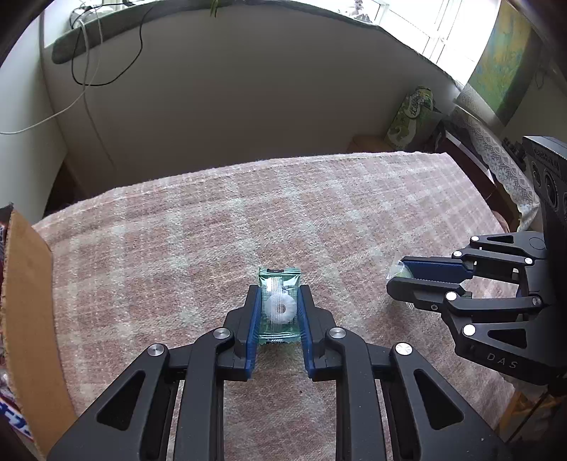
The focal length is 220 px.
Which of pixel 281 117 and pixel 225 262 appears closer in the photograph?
pixel 225 262

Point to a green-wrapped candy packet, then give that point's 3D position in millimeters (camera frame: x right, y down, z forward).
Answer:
(279, 306), at (0, 39, 115)

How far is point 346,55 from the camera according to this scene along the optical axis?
433 mm

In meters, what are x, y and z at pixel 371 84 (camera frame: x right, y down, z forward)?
(0.301, -0.495, 0.539)

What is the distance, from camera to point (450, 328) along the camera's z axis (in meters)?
0.083

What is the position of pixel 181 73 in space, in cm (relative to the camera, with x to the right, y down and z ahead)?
(-21.7, -35.7, 34.5)

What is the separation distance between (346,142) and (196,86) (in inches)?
22.40

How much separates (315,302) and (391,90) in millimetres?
809

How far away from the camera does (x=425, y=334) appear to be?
135mm

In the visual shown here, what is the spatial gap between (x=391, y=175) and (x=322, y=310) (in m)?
0.209

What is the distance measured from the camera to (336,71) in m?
0.477

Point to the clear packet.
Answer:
(399, 271)

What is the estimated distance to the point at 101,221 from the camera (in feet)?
0.443

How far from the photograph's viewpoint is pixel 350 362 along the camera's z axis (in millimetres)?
61

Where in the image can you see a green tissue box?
(413, 117)

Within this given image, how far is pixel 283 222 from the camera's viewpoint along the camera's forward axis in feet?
0.548

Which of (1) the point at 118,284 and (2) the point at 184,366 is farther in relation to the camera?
(1) the point at 118,284

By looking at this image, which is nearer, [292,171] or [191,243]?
[191,243]

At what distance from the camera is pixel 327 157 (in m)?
0.226

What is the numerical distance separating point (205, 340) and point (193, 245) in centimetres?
8.5
